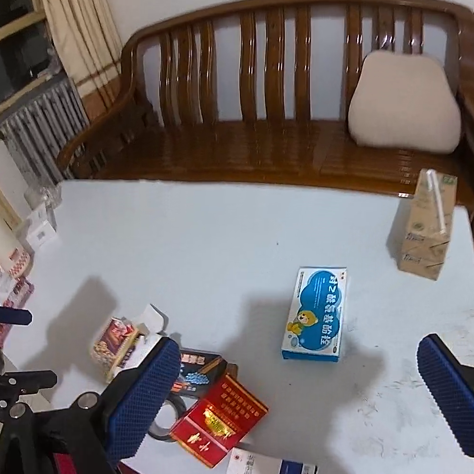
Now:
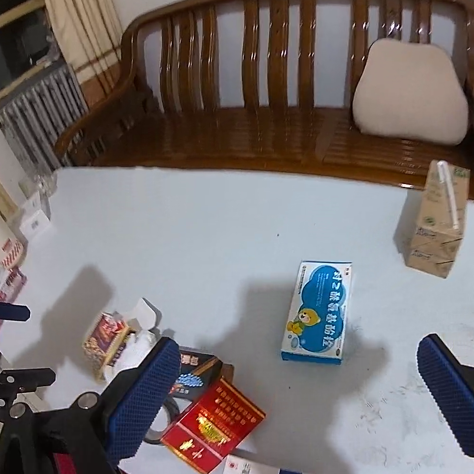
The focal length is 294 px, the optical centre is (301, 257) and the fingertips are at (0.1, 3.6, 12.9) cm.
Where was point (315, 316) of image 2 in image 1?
[313, 317]
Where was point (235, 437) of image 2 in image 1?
[239, 430]
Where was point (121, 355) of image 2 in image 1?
[130, 356]
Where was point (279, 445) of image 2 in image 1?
[281, 437]
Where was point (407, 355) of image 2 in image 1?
[401, 352]
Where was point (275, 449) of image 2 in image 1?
[278, 441]
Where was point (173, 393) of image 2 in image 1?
[181, 390]
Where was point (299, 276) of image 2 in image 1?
[297, 281]
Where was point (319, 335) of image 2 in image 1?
[317, 334]
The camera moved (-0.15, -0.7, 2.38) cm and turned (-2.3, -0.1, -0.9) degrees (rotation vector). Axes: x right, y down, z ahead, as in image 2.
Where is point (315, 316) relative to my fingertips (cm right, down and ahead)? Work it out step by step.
In image 1: (313, 317)
Lens distortion: too large to triangulate
Depth ≈ 29.5 cm
Right of the camera = (x − centre x) × depth ÷ focal length = (315 − 301) × 29.5 ÷ 294 = 1.4 cm
Down from the camera = (y − centre y) × depth ÷ focal length = (316 − 257) × 29.5 ÷ 294 = 5.9 cm
Offset = (right, down, depth) − fingertips = (1.4, 5.9, 29.5) − (0.1, 3.6, 12.9) = (1.3, 2.3, 16.6) cm
Between the fingers? no
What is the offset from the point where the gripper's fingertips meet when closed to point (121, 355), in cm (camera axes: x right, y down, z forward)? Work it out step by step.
In image 1: (130, 356)
Lens distortion: significant, but it mostly cancels in the depth
Corrected for the turn = (130, 356) rotated by (2.3, 0.1, 0.9) degrees = (131, 340)
Shift in y = 340 − 355 = -15 px
Pixels from centre = 340 − 257 = 83 px
Depth = (focal length × move down − pixels from centre × move ahead) ÷ shift = (294 × (-0.7) − 83 × 2.38) ÷ (-15) = (-205.8 − 197.54) ÷ (-15) = -403.34 ÷ (-15) = 26.9 cm
Right of the camera ≈ -20.0 cm
Down from the camera ≈ 10.9 cm
Offset = (right, down, depth) − fingertips = (-20.0, 10.9, 26.9) − (0.1, 3.6, 12.9) = (-20.1, 7.3, 14.0) cm
Between the fingers? no
